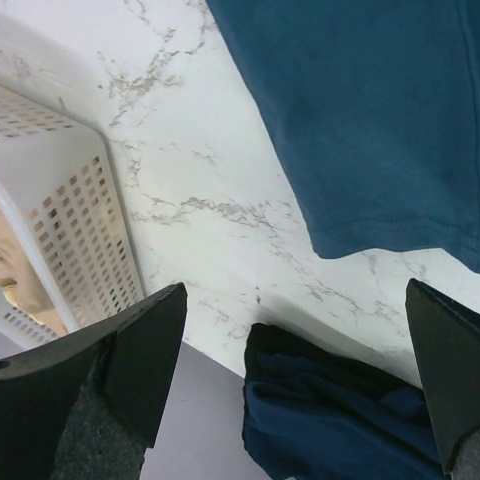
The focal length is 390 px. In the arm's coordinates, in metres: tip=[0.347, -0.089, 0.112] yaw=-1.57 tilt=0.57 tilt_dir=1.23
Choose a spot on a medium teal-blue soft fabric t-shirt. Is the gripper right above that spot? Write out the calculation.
Medium teal-blue soft fabric t-shirt: pixel (403, 110)
Going straight down, the gripper lands at: (384, 179)
Gap right in the picture ≈ 0.004 m
Gap up in the picture ≈ 0.039 m
Picture right, in the arm's axes = (cos(yaw), sin(yaw)) = (cos(-1.57), sin(-1.57)) = (0.001, -1.000)
Picture up, in the arm's axes = (-sin(yaw), cos(yaw)) = (1.000, 0.001)
Move = gap right × picture right + gap up × picture up = 0.004 × (0.001, -1.000) + 0.039 × (1.000, 0.001) = (0.039, -0.004) m
Goal = tip + move = (0.347, -0.089) + (0.039, -0.004) = (0.386, -0.093) m
Length of the move = √(0.039² + (-0.004)²) = 0.039 m
Lined up (within 0.02 m)? 0.039 ≥ 0.02, so no
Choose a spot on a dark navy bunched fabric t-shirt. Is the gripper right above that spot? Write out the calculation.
Dark navy bunched fabric t-shirt: pixel (323, 425)
Going straight down, the gripper lands at: (384, 179)
Gap right in the picture ≈ -0.001 m
Gap up in the picture ≈ -0.186 m
Picture right, in the arm's axes = (cos(yaw), sin(yaw)) = (cos(-1.57), sin(-1.57)) = (0.001, -1.000)
Picture up, in the arm's axes = (-sin(yaw), cos(yaw)) = (1.000, 0.001)
Move = gap right × picture right + gap up × picture up = -0.001 × (0.001, -1.000) + (-0.186) × (1.000, 0.001) = (-0.186, 0.001) m
Goal = tip + move = (0.347, -0.089) + (-0.186, 0.001) = (0.161, -0.088) m
Length of the move = √((-0.186)² + 0.001²) = 0.186 m
Lined up (within 0.02 m)? 0.186 ≥ 0.02, so no
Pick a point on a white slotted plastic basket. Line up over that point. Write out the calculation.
White slotted plastic basket: pixel (68, 214)
Going straight down, the gripper lands at: (384, 179)
Gap right in the picture ≈ -0.217 m
Gap up in the picture ≈ -0.062 m
Picture right, in the arm's axes = (cos(yaw), sin(yaw)) = (cos(-1.57), sin(-1.57)) = (0.001, -1.000)
Picture up, in the arm's axes = (-sin(yaw), cos(yaw)) = (1.000, 0.001)
Move = gap right × picture right + gap up × picture up = -0.217 × (0.001, -1.000) + (-0.062) × (1.000, 0.001) = (-0.062, 0.217) m
Goal = tip + move = (0.347, -0.089) + (-0.062, 0.217) = (0.285, 0.128) m
Length of the move = √((-0.062)² + 0.217²) = 0.226 m
Lined up before the move (within 0.02 m)? 0.226 ≥ 0.02, so no
